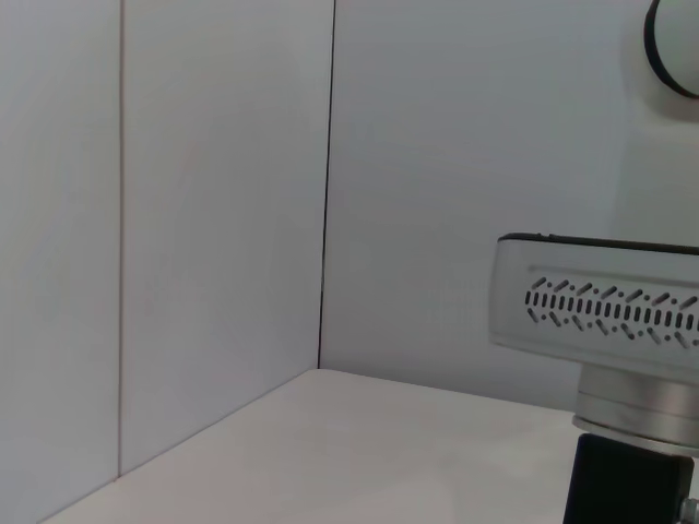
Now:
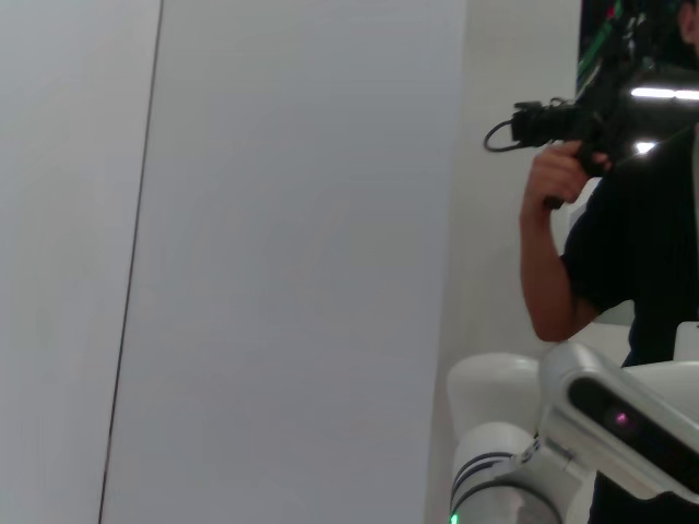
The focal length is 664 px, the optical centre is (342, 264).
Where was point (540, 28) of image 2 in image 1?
out of view
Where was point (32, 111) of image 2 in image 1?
out of view
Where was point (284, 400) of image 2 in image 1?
[483, 230]
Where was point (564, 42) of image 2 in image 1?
out of view
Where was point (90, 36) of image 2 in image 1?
out of view
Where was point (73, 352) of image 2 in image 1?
[291, 187]
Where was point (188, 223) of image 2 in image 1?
[382, 62]
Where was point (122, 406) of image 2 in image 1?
[336, 239]
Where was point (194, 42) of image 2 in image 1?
out of view
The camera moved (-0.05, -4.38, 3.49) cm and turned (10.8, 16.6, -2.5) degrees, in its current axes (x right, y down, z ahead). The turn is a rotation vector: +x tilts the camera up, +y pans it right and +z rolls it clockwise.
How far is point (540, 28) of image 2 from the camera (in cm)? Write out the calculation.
Same point in image 1: out of view, so can't triangulate
Depth by eye ≈ 168.6 cm
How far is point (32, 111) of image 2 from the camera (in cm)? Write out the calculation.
Same point in image 1: out of view, so can't triangulate
Depth by eye ≈ 58.2 cm
